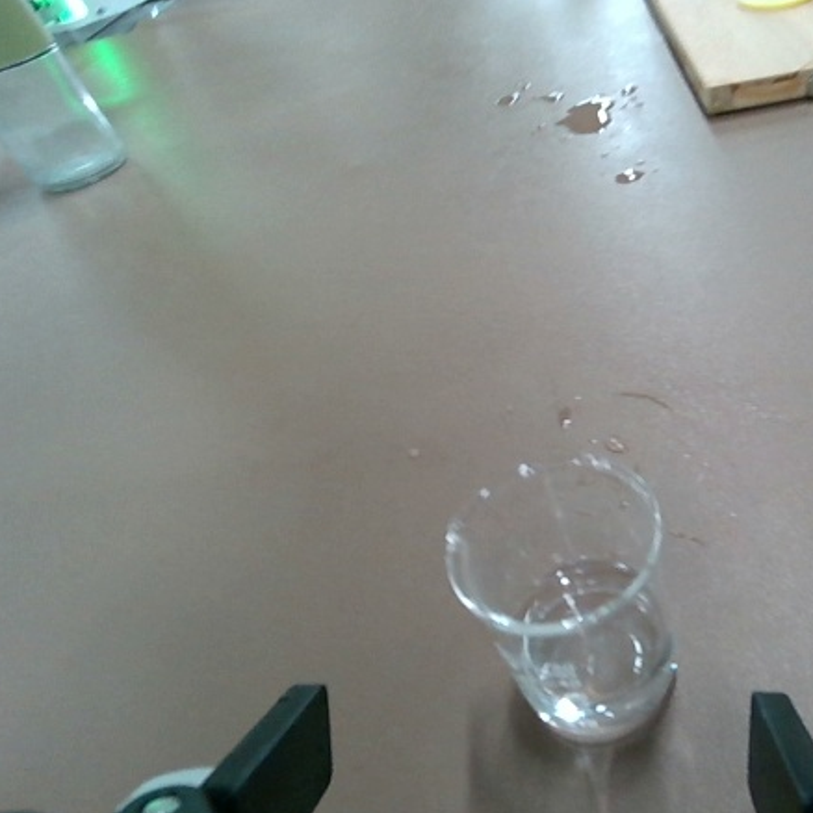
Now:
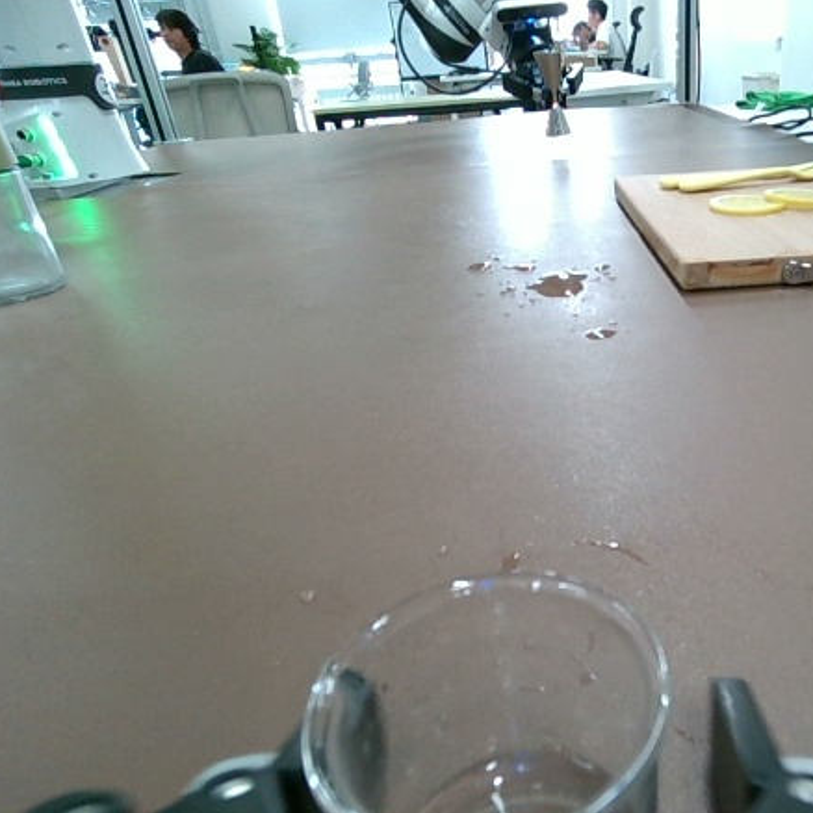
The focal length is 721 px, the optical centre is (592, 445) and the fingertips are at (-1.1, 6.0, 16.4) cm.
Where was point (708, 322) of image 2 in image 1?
[733, 152]
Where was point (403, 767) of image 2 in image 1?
[506, 573]
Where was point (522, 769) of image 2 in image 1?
[580, 572]
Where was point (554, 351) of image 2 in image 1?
[587, 200]
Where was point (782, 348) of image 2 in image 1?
[802, 178]
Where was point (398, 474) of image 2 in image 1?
[464, 341]
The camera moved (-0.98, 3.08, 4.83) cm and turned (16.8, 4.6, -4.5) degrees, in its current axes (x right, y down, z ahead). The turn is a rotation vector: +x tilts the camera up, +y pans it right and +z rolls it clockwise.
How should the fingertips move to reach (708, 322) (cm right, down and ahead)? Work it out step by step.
Match in image 1: (733, 152)
Lens distortion: small
With the camera's turn undone = (733, 152) rotated by (-16.8, -4.6, 4.5) degrees = (679, 388)
Parallax in y = 388 - 322 = 66 px
Pixels from centre = 388 - 445 = -57 px
Depth = (focal length × move down - pixels from centre × move ahead) / parallax = (721 × 3.08 - (-57) × 4.83) / 66 = (2220.68 - (-275.31)) / 66 = 2495.99 / 66 = 37.8 cm
Right of the camera = (x - centre x) × depth / focal length = (708 - 592) × 37.8 / 721 = 6.1 cm
Down from the camera = (y - centre y) × depth / focal length = (322 - 445) × 37.8 / 721 = -6.4 cm
From the fingertips = (right, down, depth) - fingertips = (6.1, -6.4, 37.8) - (-1.1, 6.0, 16.4) = (7.2, -12.4, 21.4) cm
Between the fingers? no
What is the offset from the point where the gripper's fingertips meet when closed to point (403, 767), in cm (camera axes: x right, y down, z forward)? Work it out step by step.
Match in image 1: (506, 573)
Lens distortion: small, but the point shifts too little to triangulate reliably
Depth ≈ 15.0 cm
Right of the camera = (x - centre x) × depth / focal length = (403 - 592) × 15.0 / 721 = -3.9 cm
Down from the camera = (y - centre y) × depth / focal length = (767 - 445) × 15.0 / 721 = 6.7 cm
From the fingertips = (right, down, depth) - fingertips = (-3.9, 6.7, 15.0) - (-1.1, 6.0, 16.4) = (-2.8, 0.7, -1.4) cm
Between the fingers? maybe
